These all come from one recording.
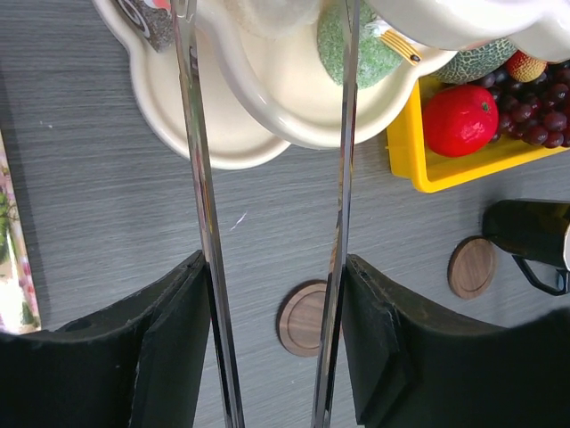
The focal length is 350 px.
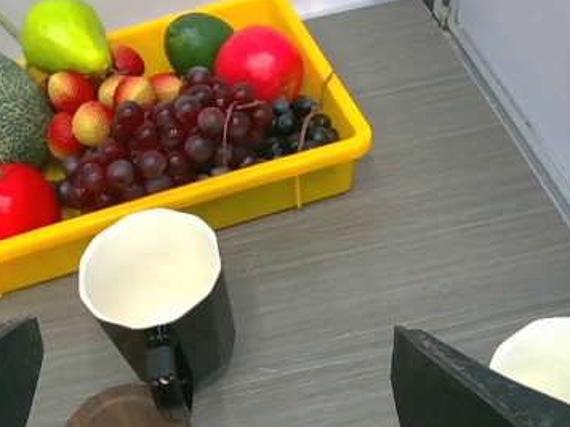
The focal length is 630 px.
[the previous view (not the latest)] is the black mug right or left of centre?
right
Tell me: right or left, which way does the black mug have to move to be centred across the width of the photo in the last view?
right
